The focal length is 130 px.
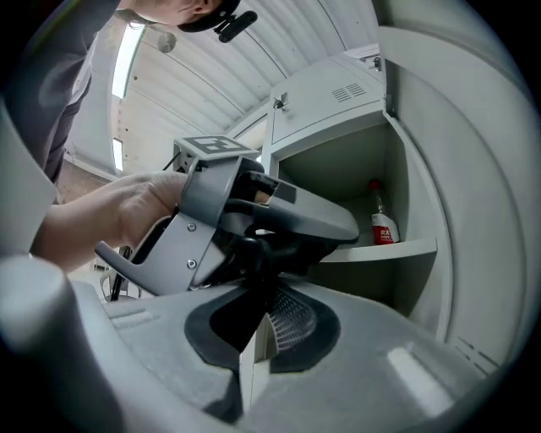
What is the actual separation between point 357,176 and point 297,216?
39.2cm

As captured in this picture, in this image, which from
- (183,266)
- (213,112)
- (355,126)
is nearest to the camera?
(183,266)

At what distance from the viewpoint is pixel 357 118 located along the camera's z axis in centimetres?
17.3

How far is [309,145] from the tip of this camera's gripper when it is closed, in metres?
0.260

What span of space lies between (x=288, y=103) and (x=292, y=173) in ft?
0.728

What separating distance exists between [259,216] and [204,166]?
6.4cm

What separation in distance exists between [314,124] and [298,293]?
294 mm

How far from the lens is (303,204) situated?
106 millimetres

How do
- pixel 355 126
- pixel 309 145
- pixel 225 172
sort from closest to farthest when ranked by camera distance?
1. pixel 225 172
2. pixel 355 126
3. pixel 309 145

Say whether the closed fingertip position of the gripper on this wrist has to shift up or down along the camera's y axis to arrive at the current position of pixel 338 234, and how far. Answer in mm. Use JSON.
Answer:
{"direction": "up", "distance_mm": 35}

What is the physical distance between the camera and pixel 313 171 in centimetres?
36.6

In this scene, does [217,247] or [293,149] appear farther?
[293,149]

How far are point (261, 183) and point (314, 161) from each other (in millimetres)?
271

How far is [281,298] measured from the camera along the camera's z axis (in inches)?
2.70

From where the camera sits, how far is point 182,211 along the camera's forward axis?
0.094 meters

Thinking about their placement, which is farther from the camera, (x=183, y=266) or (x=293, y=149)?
(x=293, y=149)

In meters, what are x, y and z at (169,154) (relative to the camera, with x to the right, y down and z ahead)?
(-1.976, -1.175, 1.982)

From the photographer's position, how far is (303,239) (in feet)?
0.355

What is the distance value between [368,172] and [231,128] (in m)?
1.845

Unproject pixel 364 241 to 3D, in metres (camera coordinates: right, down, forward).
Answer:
(0.359, 0.104, 0.416)

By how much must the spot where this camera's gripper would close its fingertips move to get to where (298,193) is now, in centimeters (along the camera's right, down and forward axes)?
(3.2, -7.2, 0.4)

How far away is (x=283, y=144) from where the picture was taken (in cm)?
26.8

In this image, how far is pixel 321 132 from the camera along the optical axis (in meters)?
0.216

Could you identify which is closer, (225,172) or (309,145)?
(225,172)

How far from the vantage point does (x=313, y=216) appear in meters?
0.101

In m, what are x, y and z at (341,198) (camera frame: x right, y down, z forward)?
(0.311, -0.069, 0.510)

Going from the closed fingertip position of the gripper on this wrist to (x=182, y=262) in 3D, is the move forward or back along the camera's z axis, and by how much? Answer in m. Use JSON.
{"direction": "back", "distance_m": 0.028}
